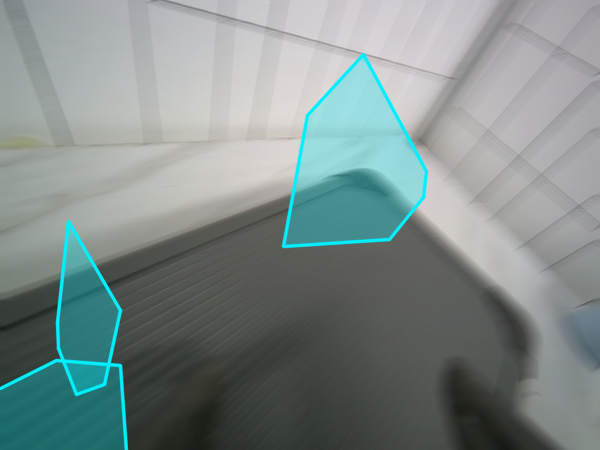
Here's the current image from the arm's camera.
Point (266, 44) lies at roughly 31 cm from the camera.
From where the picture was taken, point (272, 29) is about 30 cm away.
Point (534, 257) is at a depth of 49 cm.
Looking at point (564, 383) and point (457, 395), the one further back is point (564, 383).
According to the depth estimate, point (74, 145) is 28 cm from the camera.
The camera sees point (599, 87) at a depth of 38 cm.
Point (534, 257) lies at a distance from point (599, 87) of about 30 cm.
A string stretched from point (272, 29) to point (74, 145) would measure 25 cm.
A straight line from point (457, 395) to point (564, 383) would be 37 cm long.
